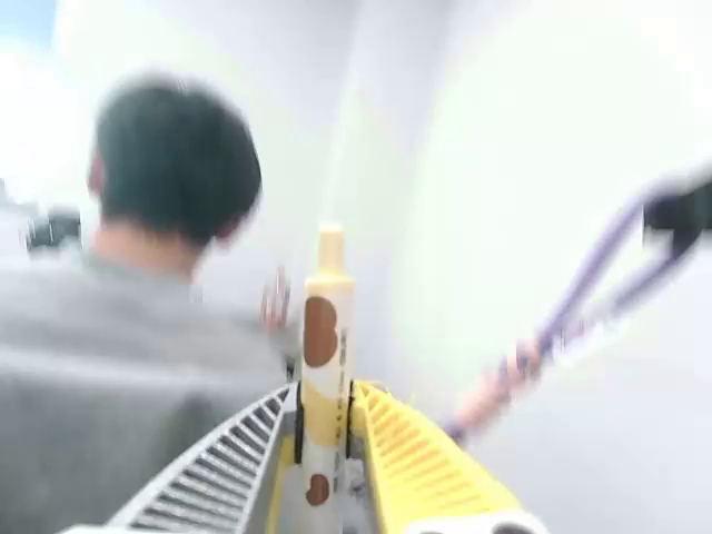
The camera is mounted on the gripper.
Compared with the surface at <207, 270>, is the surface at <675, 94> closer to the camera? Yes
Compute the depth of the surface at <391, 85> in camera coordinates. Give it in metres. 1.88 m
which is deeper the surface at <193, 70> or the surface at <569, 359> The surface at <193, 70>
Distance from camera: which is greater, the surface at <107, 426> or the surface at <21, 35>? The surface at <21, 35>
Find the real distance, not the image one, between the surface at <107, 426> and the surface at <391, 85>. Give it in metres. 1.69 m
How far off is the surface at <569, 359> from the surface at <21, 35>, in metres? 1.95 m
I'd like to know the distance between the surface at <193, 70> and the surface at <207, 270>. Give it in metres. 0.74 m
